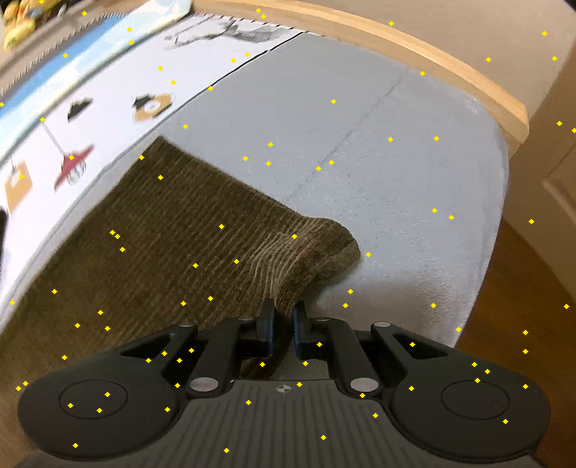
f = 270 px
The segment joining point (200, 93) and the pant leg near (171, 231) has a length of 22.7 centimeters.
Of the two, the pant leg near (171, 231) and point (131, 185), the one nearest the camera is the pant leg near (171, 231).
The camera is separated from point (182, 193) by 21.3 centimeters.
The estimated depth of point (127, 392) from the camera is 4.7 centimeters.
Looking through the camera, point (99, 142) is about 28.7 centimeters away.
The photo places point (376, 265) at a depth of 21.4 centimeters.
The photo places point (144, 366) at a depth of 5.9 centimeters.
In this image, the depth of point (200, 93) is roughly 31.9 centimeters.
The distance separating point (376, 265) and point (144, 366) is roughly 19.1 centimeters.
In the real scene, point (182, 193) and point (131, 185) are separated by 6.0 centimeters, point to point.
